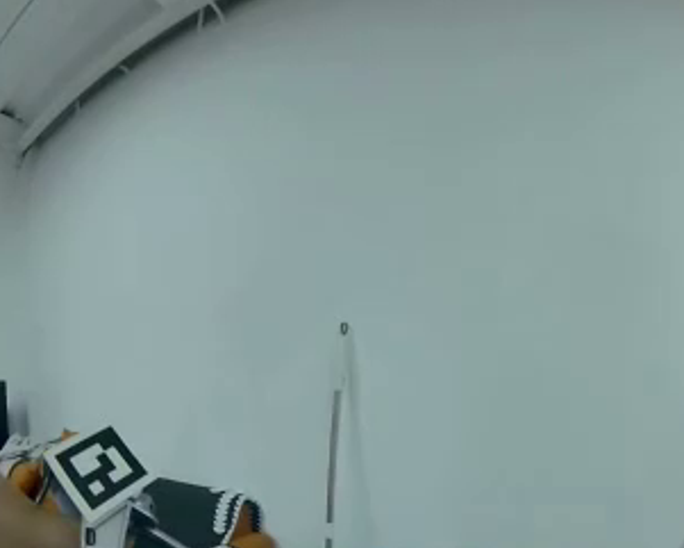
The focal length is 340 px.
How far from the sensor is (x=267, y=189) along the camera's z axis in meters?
1.113

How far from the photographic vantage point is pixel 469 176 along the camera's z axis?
0.835 m

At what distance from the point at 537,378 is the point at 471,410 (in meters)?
0.168

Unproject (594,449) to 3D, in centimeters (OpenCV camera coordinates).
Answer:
(53.1, 35.5, 53.1)

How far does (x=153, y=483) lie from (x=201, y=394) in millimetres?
404

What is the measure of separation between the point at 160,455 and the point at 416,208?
1.162 meters

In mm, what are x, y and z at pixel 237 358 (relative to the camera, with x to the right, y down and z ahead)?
(-309, 228, 1019)

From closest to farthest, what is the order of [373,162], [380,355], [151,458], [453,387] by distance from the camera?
1. [453,387]
2. [380,355]
3. [373,162]
4. [151,458]

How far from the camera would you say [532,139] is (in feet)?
2.593

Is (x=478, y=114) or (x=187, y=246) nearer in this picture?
(x=478, y=114)

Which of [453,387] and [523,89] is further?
[523,89]

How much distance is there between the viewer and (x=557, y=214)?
28.07 inches

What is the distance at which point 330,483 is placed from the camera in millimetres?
724

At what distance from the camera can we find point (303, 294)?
959 millimetres

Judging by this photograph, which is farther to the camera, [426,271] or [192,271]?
[192,271]

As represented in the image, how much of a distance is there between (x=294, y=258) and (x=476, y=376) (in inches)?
22.85

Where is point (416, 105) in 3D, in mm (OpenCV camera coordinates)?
(180, -471, 961)

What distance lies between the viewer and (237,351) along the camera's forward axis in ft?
3.357

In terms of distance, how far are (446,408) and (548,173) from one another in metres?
0.617

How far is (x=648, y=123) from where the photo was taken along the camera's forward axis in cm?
67.1

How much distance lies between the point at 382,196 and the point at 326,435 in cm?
62.8

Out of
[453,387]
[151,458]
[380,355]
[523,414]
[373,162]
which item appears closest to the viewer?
[523,414]

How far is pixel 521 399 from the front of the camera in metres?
0.639
